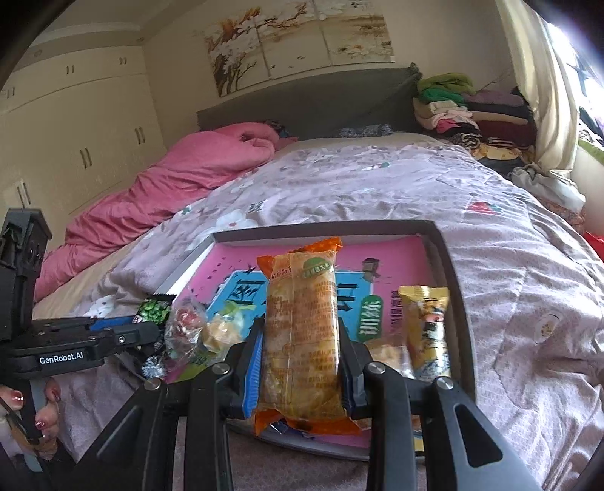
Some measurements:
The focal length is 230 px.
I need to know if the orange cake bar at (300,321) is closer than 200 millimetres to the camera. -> Yes
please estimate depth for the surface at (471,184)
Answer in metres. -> 0.386 metres
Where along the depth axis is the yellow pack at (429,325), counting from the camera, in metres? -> 0.122 metres
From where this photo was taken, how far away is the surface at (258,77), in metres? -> 1.712 metres
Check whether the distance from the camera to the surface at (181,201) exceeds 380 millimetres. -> Yes
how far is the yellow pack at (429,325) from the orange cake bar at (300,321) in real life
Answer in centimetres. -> 8.2 centimetres
